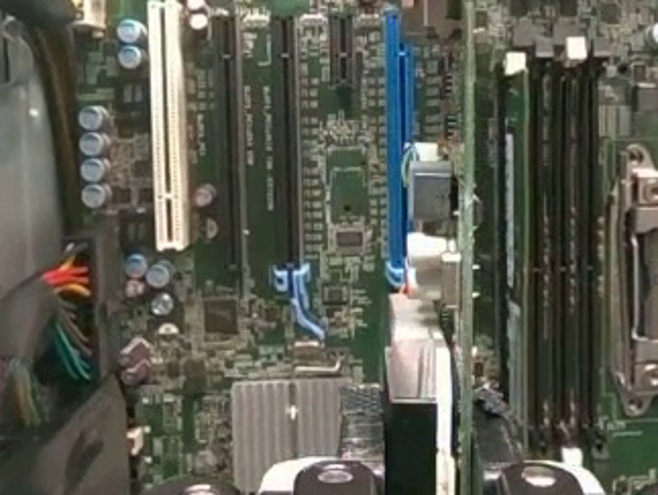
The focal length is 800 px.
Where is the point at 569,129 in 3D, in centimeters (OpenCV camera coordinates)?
(8.7, -4.3, 28.3)

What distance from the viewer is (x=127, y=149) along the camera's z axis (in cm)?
29.0

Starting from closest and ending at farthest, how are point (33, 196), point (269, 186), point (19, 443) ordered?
point (19, 443) < point (33, 196) < point (269, 186)

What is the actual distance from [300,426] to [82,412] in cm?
8.4

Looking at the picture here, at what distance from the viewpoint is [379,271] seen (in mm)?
297

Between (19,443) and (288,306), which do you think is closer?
(19,443)

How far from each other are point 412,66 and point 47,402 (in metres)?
0.158

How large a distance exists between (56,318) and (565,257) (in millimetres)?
175

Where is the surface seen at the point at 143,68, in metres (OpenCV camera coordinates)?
(-0.065, -0.064, 0.284)

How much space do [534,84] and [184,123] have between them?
0.409 ft

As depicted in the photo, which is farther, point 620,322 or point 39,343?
point 620,322

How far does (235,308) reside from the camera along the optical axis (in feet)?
0.978

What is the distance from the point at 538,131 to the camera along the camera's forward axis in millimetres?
284

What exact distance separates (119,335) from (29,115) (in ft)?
0.270

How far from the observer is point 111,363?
289 mm

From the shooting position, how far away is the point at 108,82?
0.939 ft

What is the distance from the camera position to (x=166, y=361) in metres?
0.303

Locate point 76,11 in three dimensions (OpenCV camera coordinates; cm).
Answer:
(-7.8, -7.3, 24.8)

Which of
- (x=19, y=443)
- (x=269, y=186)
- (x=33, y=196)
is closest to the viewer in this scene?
(x=19, y=443)

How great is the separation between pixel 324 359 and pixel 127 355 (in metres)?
0.070

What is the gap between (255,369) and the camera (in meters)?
0.303

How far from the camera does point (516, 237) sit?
0.931 ft
